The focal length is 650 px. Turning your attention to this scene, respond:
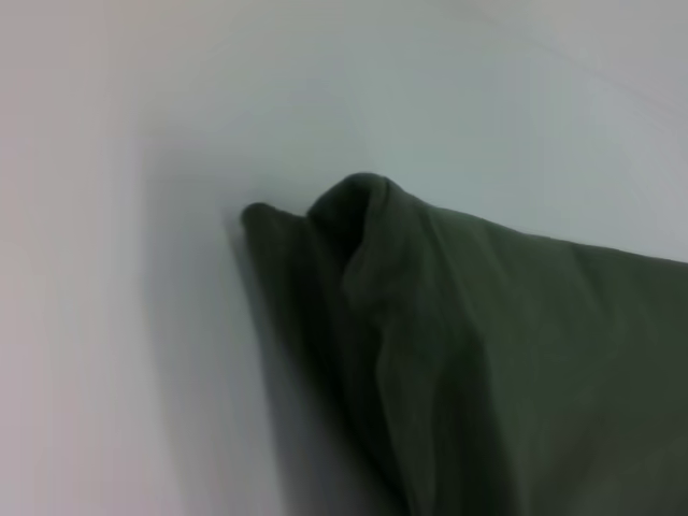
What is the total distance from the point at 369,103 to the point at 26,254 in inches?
6.78

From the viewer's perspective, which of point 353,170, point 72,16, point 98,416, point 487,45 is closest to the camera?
point 98,416

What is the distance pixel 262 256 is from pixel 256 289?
12mm

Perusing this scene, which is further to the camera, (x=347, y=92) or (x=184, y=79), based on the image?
(x=347, y=92)

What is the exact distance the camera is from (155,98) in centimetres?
22.6

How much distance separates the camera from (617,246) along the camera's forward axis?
0.384m

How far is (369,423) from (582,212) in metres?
0.221

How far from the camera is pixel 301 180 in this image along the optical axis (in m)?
0.251

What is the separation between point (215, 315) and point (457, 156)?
171 mm

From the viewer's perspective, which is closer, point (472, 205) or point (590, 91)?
point (472, 205)

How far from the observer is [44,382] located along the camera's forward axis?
0.543 feet

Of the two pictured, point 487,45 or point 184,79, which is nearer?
point 184,79

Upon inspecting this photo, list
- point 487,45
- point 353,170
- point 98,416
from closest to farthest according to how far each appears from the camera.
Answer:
point 98,416 → point 353,170 → point 487,45

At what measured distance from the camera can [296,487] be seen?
0.638 feet

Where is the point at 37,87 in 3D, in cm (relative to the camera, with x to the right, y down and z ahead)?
(-9.1, -5.3, 20.0)

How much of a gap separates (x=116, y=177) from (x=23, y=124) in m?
0.029

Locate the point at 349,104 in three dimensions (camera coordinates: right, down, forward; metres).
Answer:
(0.006, -0.070, 0.290)

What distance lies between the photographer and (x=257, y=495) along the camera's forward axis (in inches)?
7.33

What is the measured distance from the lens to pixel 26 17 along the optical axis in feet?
0.684

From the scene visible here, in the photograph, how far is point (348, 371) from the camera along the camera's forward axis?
21.9 centimetres

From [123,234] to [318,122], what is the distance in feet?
0.352

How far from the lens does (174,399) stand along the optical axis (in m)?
0.184

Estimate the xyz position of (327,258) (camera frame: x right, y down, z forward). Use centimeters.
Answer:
(-0.3, -0.1, 22.8)
